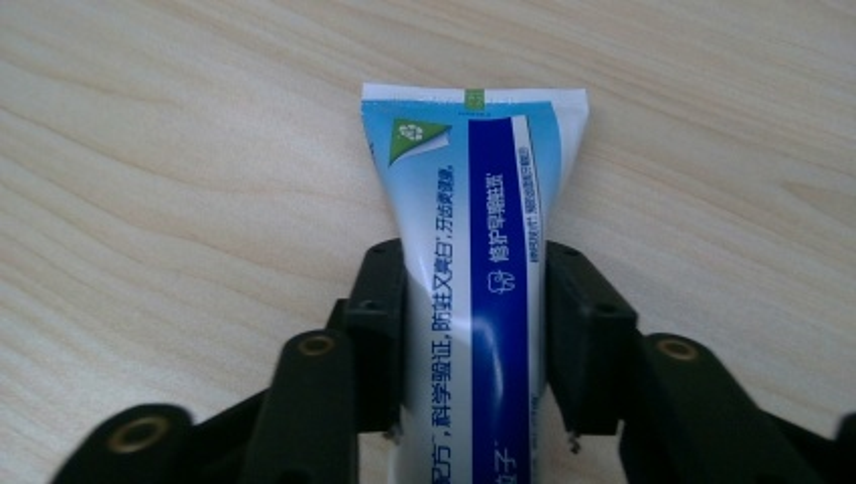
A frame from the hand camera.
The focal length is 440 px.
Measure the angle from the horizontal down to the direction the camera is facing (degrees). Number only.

76

